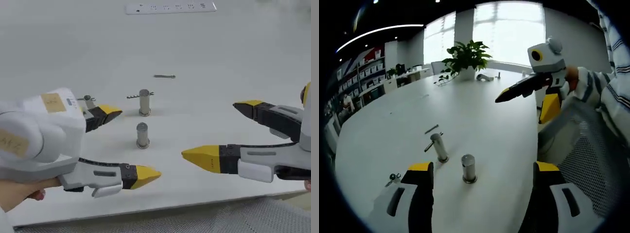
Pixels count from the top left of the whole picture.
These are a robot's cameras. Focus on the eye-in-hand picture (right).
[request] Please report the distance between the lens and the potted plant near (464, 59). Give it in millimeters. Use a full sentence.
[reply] The distance between the lens and the potted plant near (464, 59) is 731 millimeters.
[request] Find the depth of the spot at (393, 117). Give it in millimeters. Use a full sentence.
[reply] The estimated depth of the spot at (393, 117) from the camera is 323 millimeters.
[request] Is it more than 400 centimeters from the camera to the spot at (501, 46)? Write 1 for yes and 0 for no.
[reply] 0
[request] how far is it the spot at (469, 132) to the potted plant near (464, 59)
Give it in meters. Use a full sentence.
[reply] The direct distance between the spot at (469, 132) and the potted plant near (464, 59) works out to 0.695 meters.
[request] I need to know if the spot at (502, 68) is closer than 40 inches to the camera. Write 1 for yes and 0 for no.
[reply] 0
